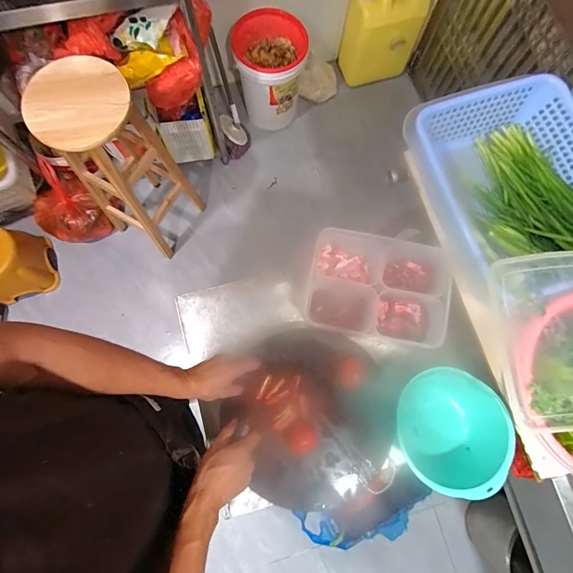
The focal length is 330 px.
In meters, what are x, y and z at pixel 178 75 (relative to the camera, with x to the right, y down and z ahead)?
(-0.356, -0.688, 1.110)

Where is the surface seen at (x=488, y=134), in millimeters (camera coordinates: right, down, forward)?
(469, -351, 784)

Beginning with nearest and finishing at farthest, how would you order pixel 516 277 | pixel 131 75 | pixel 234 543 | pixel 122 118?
1. pixel 516 277
2. pixel 122 118
3. pixel 131 75
4. pixel 234 543

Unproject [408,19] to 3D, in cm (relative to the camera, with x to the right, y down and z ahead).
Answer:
(55.5, -122.0, 156.7)

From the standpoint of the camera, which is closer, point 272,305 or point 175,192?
point 272,305

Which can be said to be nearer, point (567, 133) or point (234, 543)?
point (567, 133)

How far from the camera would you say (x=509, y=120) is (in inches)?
30.14

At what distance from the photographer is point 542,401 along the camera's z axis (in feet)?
1.71

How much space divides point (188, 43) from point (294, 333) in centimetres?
103.0

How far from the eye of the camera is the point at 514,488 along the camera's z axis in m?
1.12

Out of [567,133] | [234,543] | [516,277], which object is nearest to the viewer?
[516,277]

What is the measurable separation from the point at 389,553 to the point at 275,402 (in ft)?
3.80

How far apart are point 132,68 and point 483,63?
4.646ft

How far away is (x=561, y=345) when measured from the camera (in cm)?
54.7

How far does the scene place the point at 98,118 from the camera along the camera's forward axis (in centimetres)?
92.6

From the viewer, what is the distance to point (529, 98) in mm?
723

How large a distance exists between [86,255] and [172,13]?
3.405 ft

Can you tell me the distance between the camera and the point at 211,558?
4.197ft

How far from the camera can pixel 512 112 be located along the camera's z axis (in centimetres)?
75.4

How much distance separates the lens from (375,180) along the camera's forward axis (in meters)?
1.55

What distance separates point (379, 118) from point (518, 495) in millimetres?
1737

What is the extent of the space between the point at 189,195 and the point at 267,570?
1595 mm

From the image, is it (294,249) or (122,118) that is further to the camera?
(294,249)
